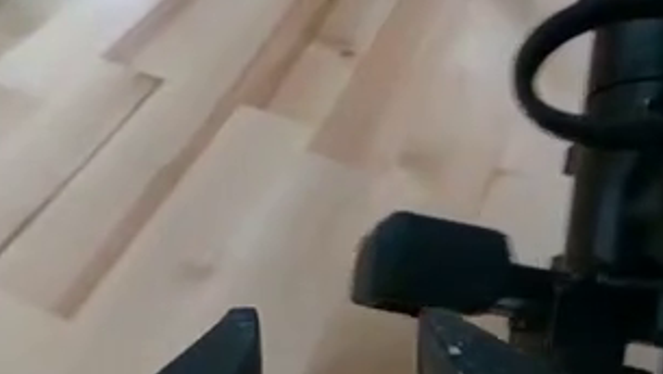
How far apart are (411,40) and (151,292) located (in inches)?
9.60

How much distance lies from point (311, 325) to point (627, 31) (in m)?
0.149

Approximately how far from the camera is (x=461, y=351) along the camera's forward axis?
9.0 cm

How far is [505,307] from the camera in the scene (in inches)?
9.10

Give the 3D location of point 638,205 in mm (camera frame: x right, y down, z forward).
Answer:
(88, 6, 209)

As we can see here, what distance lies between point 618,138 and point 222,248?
15.9 centimetres

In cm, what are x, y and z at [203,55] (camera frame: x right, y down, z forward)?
(-7.3, -7.4, 39.9)

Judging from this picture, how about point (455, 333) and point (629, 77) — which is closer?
point (455, 333)

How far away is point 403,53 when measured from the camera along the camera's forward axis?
428mm

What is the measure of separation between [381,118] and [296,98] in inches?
1.82

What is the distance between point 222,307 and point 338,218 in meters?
0.072

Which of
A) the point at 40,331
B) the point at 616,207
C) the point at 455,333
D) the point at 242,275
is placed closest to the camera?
the point at 455,333

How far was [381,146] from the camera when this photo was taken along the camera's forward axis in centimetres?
36.1

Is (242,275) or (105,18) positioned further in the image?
(105,18)

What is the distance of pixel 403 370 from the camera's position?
26.4cm

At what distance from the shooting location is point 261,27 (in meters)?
0.428

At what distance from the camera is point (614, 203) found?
215mm

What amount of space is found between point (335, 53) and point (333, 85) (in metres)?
0.033

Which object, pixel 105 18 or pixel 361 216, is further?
pixel 105 18

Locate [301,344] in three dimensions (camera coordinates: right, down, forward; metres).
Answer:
(-0.012, 0.060, 0.266)

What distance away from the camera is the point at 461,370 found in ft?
0.281

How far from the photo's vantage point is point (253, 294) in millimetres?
280

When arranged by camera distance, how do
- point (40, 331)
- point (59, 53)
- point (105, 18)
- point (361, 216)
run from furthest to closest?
point (105, 18) → point (59, 53) → point (361, 216) → point (40, 331)
